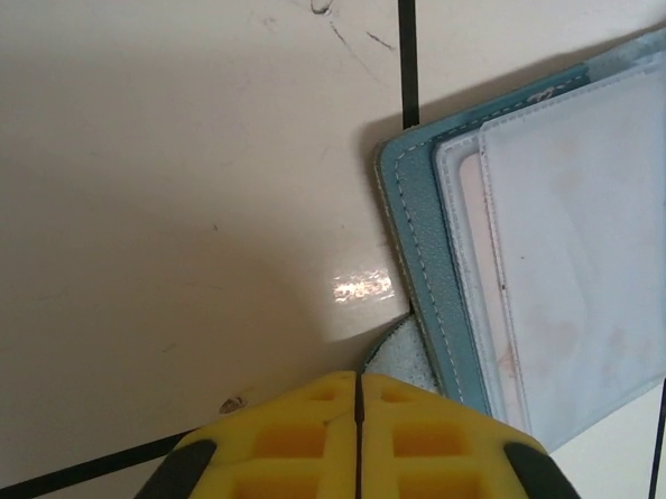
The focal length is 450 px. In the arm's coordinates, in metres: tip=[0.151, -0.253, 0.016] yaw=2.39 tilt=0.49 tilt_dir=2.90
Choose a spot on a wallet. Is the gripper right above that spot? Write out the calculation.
Wallet: pixel (547, 208)
Where the gripper would land: (340, 374)
Offset right in the image ≈ 0.051 m
Offset up in the image ≈ 0.036 m
Image right, in the arm's axes = (cos(yaw), sin(yaw)) = (cos(2.39), sin(2.39)) = (-0.731, 0.683)
Image up, in the arm's axes = (-sin(yaw), cos(yaw)) = (-0.683, -0.731)
Move = offset right × image right + offset up × image up = 0.051 × (-0.731, 0.683) + 0.036 × (-0.683, -0.731) = (-0.062, 0.009) m
New position = tip + move = (0.151, -0.253) + (-0.062, 0.009) = (0.089, -0.244) m
Length of the move = √((-0.062)² + 0.009²) = 0.063 m
Lined up (within 0.02 m)? 0.063 ≥ 0.02, so no
